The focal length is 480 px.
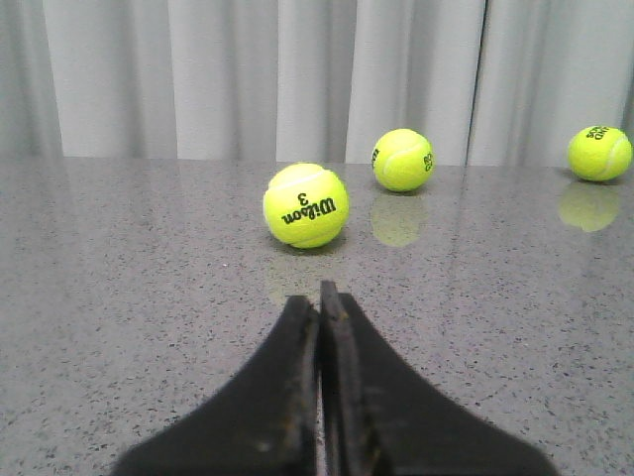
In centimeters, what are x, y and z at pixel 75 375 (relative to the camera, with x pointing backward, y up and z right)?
(-25.0, -8.1, -12.3)

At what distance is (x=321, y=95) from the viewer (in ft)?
2.08

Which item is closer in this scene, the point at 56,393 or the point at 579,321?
the point at 56,393

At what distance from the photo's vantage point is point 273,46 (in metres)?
0.61

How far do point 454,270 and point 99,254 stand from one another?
0.28m

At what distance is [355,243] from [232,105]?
1.076ft

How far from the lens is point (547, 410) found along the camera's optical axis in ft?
0.74

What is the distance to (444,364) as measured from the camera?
25.7cm

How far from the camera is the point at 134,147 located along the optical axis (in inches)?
26.74

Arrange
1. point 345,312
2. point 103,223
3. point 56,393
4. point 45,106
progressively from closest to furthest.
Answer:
point 345,312, point 56,393, point 103,223, point 45,106

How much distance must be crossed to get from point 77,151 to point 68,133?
0.03m

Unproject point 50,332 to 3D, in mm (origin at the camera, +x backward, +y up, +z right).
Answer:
(-286, -68, -156)

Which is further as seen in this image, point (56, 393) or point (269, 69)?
point (269, 69)

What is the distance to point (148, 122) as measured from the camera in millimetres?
664

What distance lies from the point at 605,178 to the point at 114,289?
21.10 inches

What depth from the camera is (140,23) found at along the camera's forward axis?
613 millimetres

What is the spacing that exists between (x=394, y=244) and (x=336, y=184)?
7.4cm

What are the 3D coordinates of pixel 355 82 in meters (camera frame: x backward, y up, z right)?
(-0.622, 0.170, 0.048)

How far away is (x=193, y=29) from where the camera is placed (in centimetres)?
60.2

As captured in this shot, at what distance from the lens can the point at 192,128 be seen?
0.65 metres

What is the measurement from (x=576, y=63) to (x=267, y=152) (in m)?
0.41

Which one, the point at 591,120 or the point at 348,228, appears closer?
the point at 348,228

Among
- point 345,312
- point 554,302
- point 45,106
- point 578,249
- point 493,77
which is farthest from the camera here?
point 45,106
